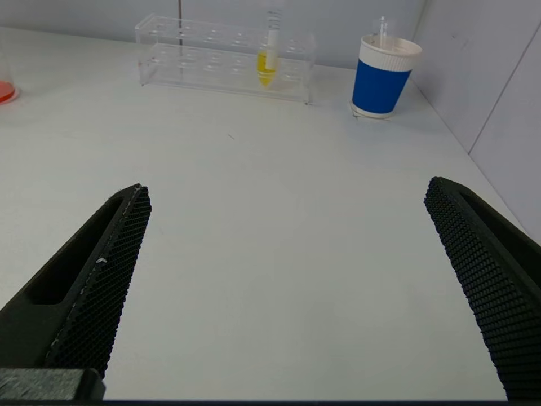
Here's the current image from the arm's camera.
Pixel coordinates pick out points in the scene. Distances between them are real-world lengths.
Operator: how far apart the spot at pixel (x=169, y=32) and the spot at pixel (x=164, y=62)
Robot: approx. 11.1 centimetres
Operator: Along the viewing direction, how far away is the spot at pixel (x=207, y=389)?
Robot: approx. 20.2 centimetres
Operator: How far does the camera sit from the spot at pixel (x=164, y=62)?
Robot: approx. 56.6 centimetres
Operator: Quick sanity check: the spot at pixel (x=264, y=234) more than 70 centimetres out from the camera? Write 1 for yes and 0 for no.
Robot: 0
Operator: Length of the straight line joining the spot at pixel (x=264, y=234) and the spot at pixel (x=417, y=67)?
Robot: approx. 49.2 centimetres
Operator: Depth of the spot at pixel (x=417, y=67) from the viewer?
Robot: approx. 63.6 centimetres
Operator: The spot at pixel (x=169, y=32) or the spot at pixel (x=438, y=321), farther from camera?
Robot: the spot at pixel (x=169, y=32)
